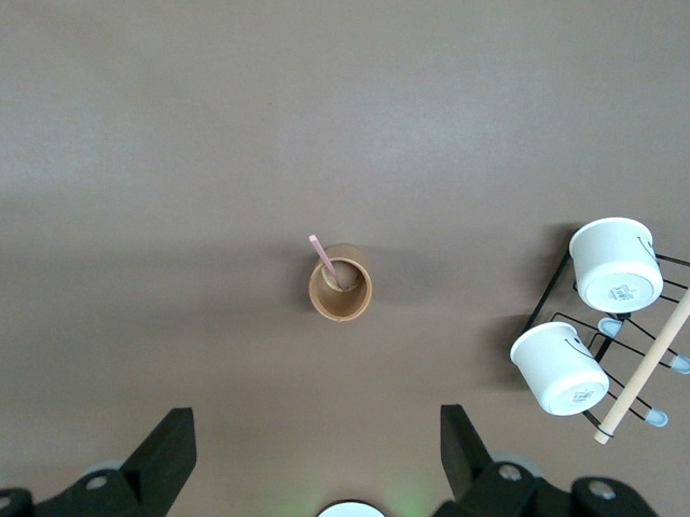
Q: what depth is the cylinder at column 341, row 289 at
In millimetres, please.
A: I'd estimate 617 mm.
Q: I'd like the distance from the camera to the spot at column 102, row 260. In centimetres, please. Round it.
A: 65 cm, roughly.
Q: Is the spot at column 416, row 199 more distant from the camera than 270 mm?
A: yep
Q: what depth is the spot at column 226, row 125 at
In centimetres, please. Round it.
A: Approximately 60 cm.
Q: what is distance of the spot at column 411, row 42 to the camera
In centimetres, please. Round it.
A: Roughly 57 cm.
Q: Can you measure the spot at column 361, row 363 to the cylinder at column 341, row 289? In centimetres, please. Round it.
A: About 14 cm, straight-line.
